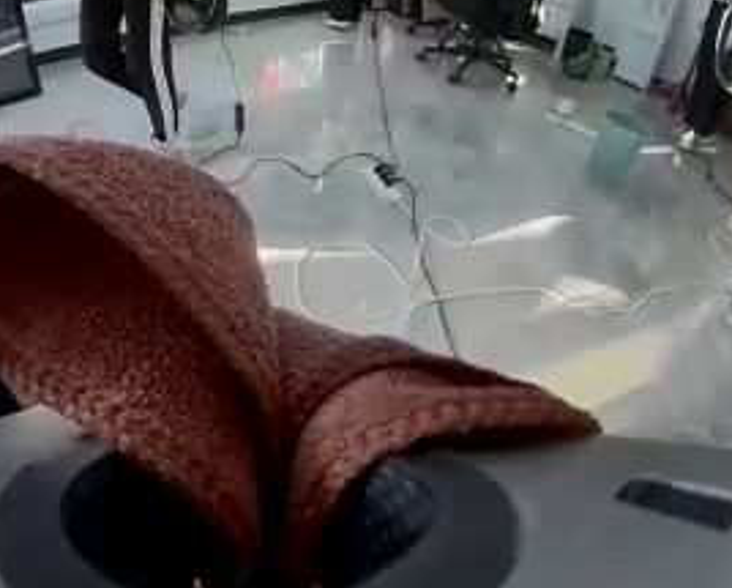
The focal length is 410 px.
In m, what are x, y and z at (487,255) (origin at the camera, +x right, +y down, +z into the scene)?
(0.415, -0.120, 1.466)

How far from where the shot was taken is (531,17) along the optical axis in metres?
2.380

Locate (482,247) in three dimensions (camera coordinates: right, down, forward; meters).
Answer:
(0.404, -0.150, 1.485)

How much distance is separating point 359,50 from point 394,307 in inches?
84.50

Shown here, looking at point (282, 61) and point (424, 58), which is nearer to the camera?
point (282, 61)

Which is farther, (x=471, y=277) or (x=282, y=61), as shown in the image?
(x=282, y=61)

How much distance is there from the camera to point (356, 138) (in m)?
1.806

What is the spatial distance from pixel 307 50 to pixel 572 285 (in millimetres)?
2151

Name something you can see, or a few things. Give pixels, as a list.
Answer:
- cloth [157,313]

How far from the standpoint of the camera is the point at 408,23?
10.493ft

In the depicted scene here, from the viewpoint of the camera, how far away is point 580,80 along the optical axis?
2.873m

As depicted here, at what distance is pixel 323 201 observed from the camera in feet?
4.894

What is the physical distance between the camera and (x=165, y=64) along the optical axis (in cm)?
113.5

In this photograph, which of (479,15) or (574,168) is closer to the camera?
(574,168)

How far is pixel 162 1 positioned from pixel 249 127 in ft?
2.564

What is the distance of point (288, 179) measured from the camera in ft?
5.047

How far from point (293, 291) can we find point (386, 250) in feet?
1.163

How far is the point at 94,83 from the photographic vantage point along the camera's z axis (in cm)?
176.7
